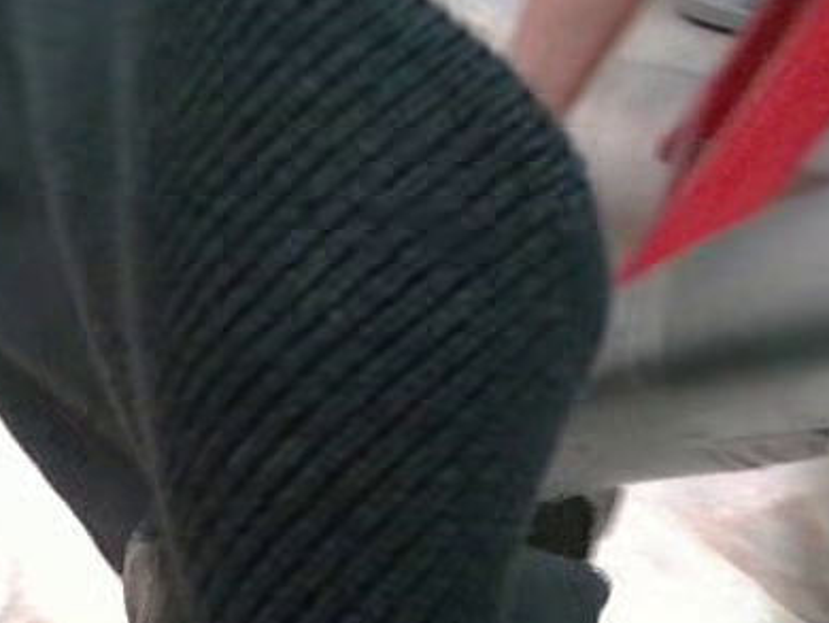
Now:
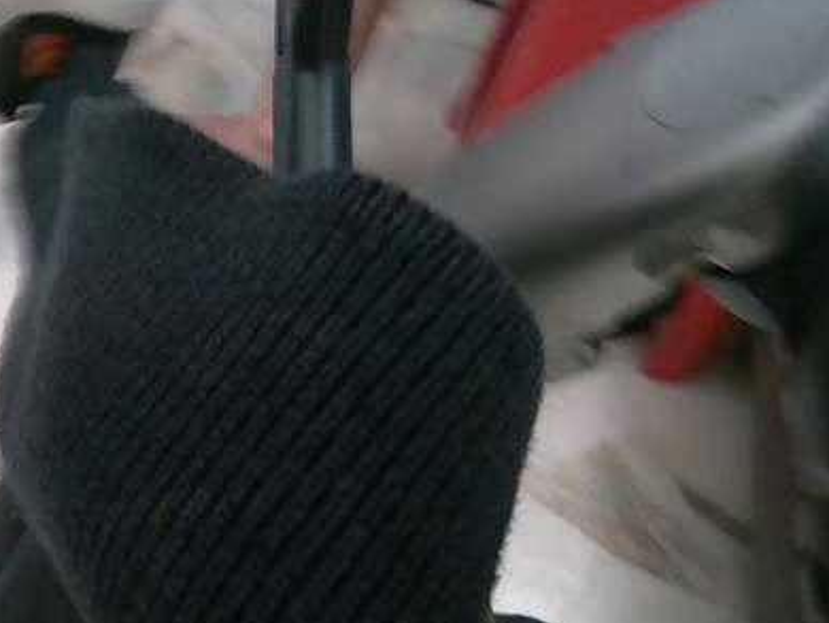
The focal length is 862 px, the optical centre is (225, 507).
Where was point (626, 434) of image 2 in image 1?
[823, 492]
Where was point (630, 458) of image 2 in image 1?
[825, 517]
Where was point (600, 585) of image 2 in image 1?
out of view
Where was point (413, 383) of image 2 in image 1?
on the gripper
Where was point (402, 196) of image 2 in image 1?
on the gripper
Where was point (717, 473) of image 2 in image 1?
out of view
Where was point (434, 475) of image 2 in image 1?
on the gripper
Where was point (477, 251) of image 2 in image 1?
on the gripper
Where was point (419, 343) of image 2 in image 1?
on the gripper
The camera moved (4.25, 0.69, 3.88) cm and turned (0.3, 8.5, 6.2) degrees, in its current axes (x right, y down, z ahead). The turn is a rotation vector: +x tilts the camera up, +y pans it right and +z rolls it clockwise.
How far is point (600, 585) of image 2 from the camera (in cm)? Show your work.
In image 1: out of view, so can't triangulate
Estimated depth ≈ 88.0 cm
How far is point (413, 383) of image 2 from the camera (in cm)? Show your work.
In image 1: it moves with the camera, so can't triangulate
Estimated depth ≈ 5.7 cm
